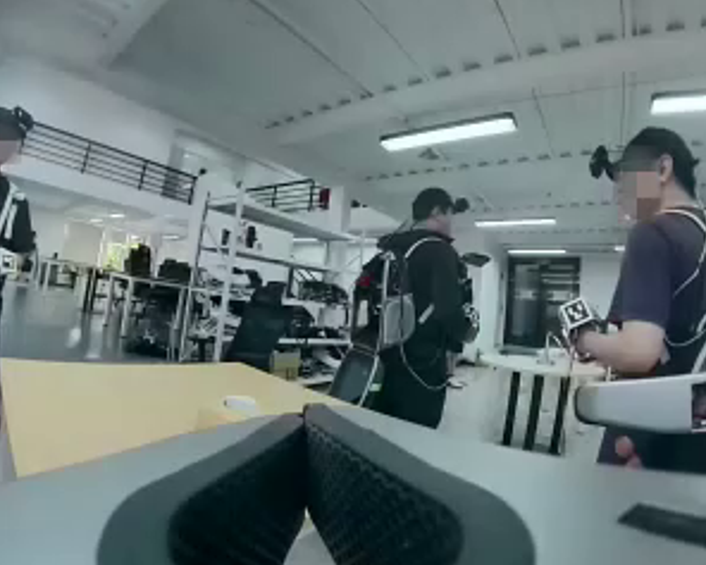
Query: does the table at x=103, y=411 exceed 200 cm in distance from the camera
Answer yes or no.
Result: no
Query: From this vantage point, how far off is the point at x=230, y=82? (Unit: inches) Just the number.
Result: 104.6
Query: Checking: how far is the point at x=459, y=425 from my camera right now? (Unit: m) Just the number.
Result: 3.298
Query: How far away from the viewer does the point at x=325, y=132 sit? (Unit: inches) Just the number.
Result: 124.3
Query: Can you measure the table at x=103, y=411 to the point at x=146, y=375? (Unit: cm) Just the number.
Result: 37.9
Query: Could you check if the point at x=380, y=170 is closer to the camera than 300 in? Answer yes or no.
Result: yes
